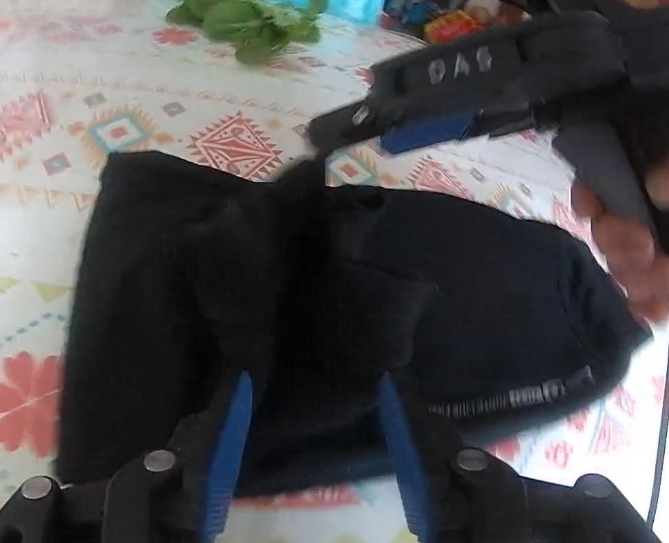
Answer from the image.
The z-distance from the camera to the surface at (332, 517) is 6.7 in.
Of the surface at (329, 540) and the surface at (103, 45), the one nearer the lens is the surface at (329, 540).
Measured point to point, the surface at (502, 192) and the surface at (329, 540) are 14.3 in apart.
